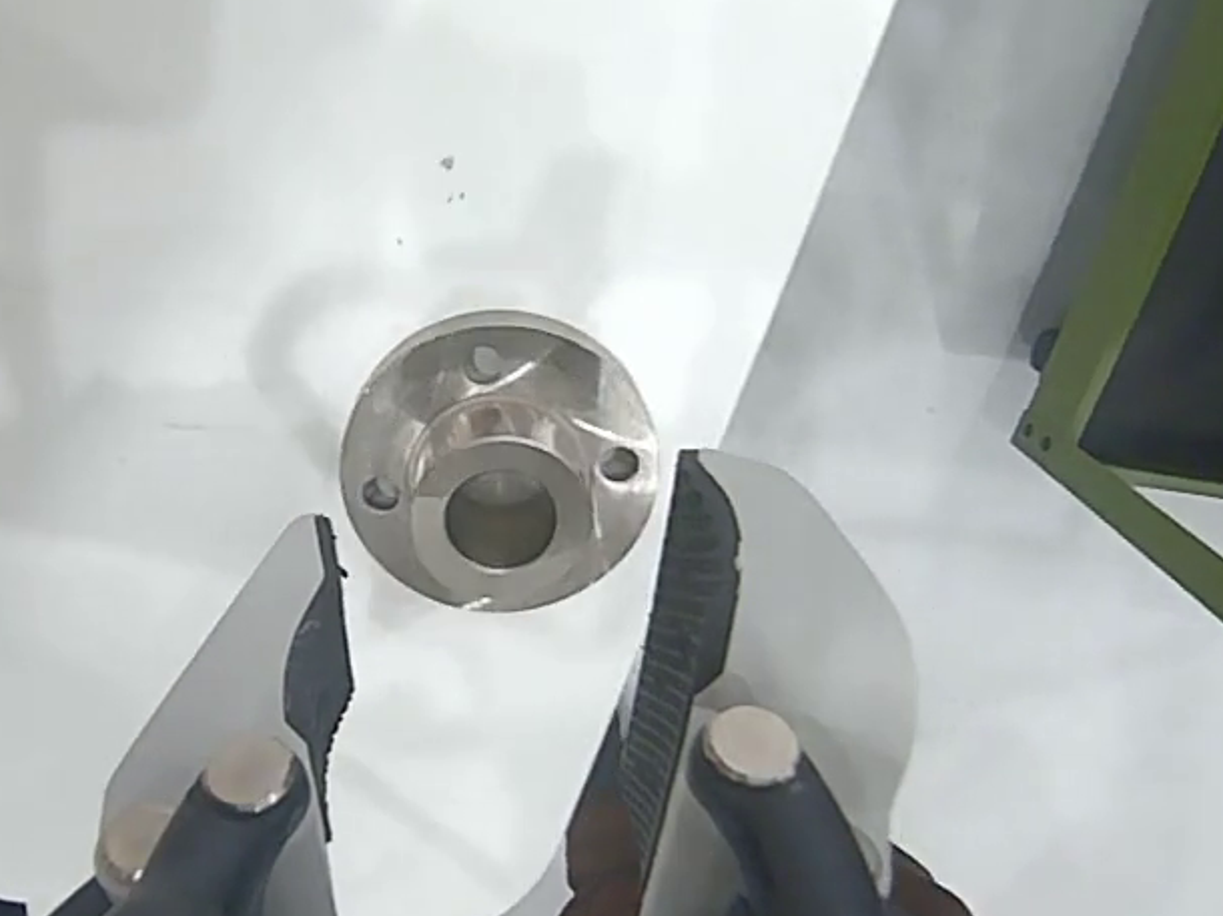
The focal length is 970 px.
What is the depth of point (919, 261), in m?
0.76
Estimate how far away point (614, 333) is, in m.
0.16
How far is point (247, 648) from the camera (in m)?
0.10
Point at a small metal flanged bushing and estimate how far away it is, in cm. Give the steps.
Location: (498, 447)
Opposite edges: (498, 311), (498, 610)
Apparent span = 610 − 311 = 299 px
Actual span ≈ 5.0 cm
Depth = focal length × actual span / apparent span = 970 × 5.0 / 299 = 16.2 cm
